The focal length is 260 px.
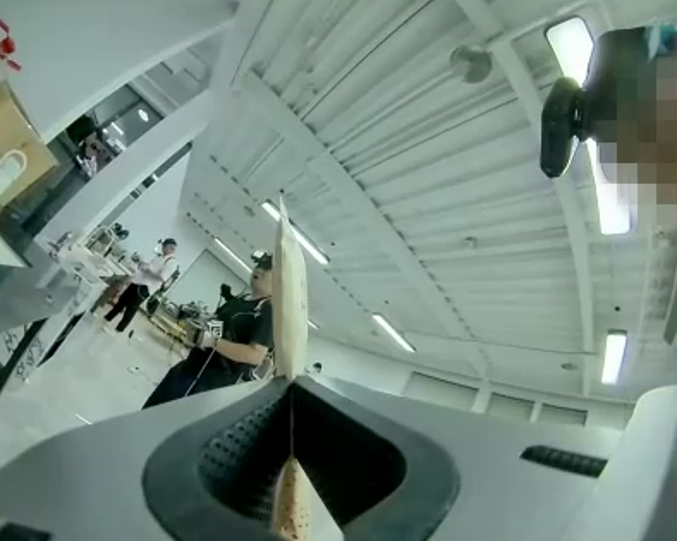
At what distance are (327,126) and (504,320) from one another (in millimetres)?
3257

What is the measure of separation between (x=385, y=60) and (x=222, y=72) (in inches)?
55.13

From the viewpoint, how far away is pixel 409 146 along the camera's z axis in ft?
6.764

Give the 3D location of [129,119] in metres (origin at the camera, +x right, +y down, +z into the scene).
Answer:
(-5.508, -4.140, 4.944)

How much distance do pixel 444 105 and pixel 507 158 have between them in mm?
612

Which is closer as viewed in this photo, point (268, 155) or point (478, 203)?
point (478, 203)

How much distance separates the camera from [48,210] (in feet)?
4.164

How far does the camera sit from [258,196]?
12.822 ft

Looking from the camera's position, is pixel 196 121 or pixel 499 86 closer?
pixel 499 86

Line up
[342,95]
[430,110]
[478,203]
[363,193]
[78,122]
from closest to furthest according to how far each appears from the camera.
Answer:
[78,122] → [430,110] → [342,95] → [478,203] → [363,193]

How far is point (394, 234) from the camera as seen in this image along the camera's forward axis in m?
3.000

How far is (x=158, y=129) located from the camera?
5.679 feet

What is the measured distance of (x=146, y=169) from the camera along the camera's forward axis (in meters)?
1.705

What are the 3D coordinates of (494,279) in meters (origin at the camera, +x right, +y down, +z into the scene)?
(1.760, 0.111, 2.835)

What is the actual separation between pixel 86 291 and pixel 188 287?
155.86 inches

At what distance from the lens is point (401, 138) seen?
2.025m

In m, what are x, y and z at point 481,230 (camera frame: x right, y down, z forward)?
(1.384, -0.360, 2.410)

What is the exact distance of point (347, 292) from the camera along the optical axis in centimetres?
523.3

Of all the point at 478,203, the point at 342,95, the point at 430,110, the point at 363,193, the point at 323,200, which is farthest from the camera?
the point at 323,200

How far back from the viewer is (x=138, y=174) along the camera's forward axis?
1644 millimetres

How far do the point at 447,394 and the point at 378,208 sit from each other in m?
4.164

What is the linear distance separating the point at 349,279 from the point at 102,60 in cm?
429.1

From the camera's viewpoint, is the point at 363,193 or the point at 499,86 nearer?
the point at 499,86
